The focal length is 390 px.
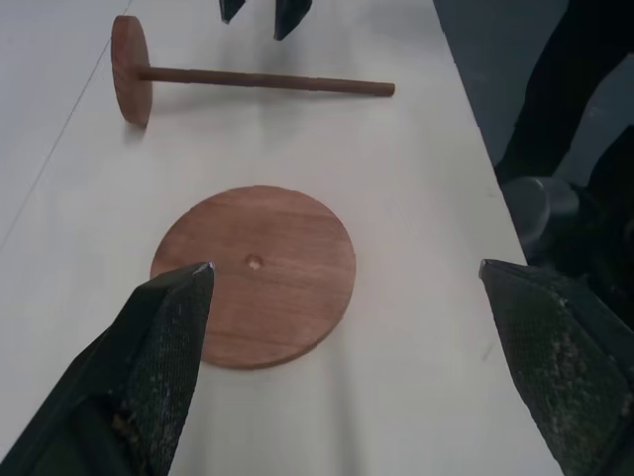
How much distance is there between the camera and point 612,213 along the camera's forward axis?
411 millimetres

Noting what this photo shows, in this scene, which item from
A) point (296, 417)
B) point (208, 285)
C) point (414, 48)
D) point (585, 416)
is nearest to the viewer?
point (585, 416)

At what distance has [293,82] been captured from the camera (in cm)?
35.6

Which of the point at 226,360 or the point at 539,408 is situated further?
the point at 226,360

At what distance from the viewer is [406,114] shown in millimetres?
359

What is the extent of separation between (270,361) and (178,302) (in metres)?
0.162

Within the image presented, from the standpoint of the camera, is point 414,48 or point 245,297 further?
point 414,48

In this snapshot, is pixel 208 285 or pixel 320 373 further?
pixel 320 373

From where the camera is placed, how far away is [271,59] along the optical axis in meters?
0.404

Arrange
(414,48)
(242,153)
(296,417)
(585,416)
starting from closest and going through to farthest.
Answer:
(585,416)
(296,417)
(242,153)
(414,48)

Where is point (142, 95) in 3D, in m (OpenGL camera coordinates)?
(-0.155, 0.129, -0.344)

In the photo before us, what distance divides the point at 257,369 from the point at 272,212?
0.365ft

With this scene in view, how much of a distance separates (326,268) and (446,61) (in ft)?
0.914

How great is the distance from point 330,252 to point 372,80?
20.8cm

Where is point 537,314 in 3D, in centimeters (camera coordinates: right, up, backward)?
(4.4, -1.5, -7.7)

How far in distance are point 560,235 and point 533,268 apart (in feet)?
1.434

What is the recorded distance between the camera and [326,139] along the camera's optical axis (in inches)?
13.46

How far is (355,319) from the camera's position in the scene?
0.832 feet

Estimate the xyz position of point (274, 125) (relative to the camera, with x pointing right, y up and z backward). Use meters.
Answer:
(-0.038, 0.104, -0.351)

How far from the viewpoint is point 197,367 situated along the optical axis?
8.7 centimetres

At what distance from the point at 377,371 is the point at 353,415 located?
0.029 metres

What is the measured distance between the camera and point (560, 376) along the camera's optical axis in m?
0.070

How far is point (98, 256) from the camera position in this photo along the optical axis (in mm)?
282
